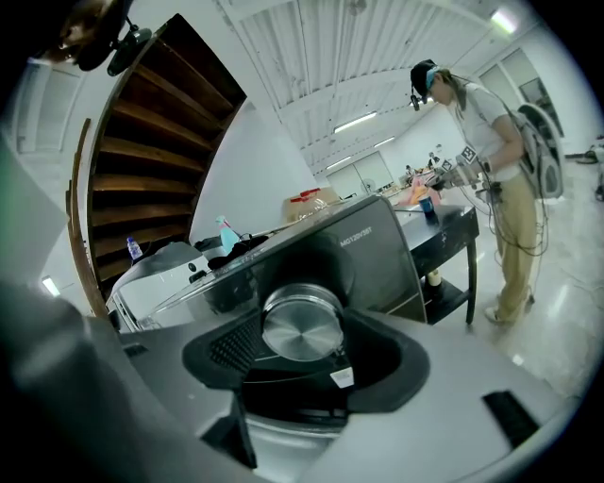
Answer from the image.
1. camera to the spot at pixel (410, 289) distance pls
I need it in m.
About 0.10 metres.
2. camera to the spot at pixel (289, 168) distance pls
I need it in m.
About 1.56 metres.
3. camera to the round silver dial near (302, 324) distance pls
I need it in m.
About 0.09 metres.
